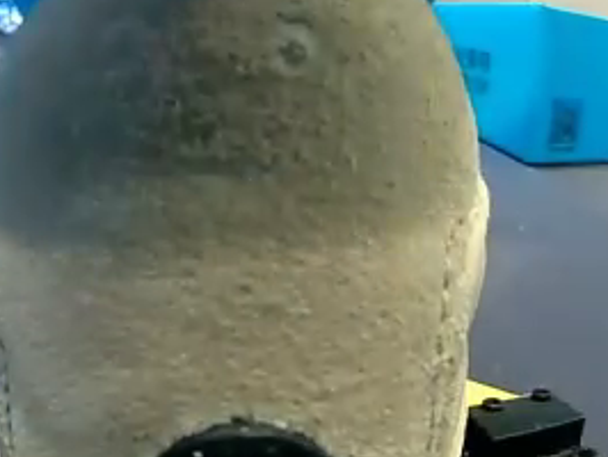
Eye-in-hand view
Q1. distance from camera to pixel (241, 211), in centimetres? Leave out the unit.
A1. 5.3

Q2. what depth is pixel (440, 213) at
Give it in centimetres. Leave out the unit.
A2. 6.1

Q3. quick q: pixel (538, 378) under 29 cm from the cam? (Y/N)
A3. Y.

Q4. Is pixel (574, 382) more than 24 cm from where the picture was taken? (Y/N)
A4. N.

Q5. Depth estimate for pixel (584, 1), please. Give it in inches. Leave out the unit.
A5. 76.1

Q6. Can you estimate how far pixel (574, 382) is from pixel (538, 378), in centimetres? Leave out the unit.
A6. 1.5

